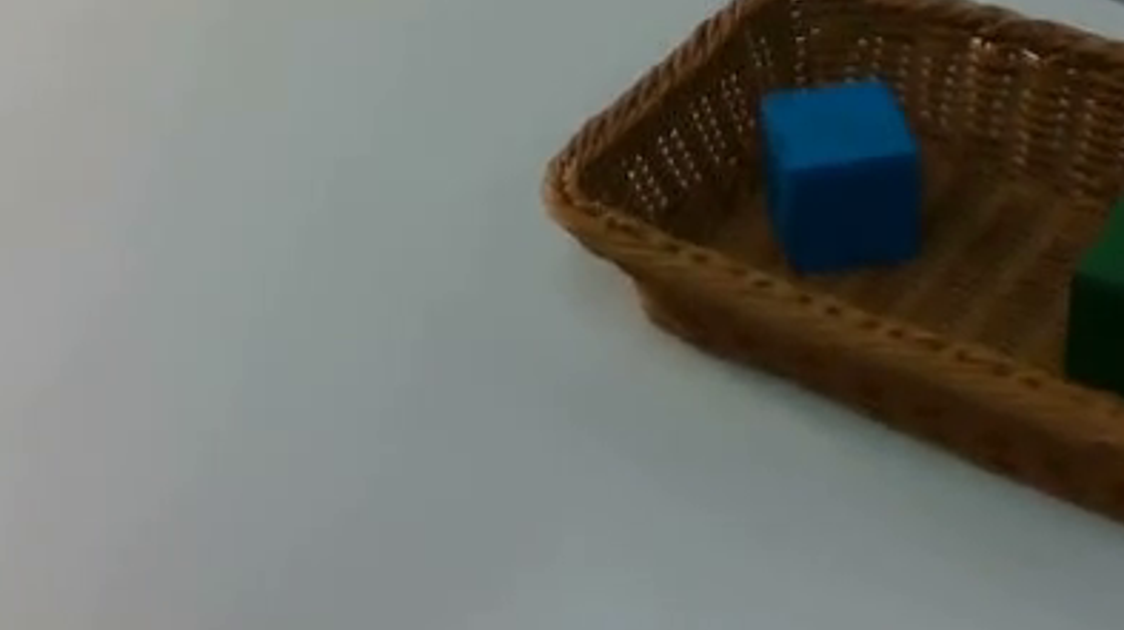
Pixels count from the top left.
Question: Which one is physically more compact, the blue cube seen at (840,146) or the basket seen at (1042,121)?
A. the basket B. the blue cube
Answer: B

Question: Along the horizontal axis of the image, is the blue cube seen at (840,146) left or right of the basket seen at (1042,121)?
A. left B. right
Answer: A

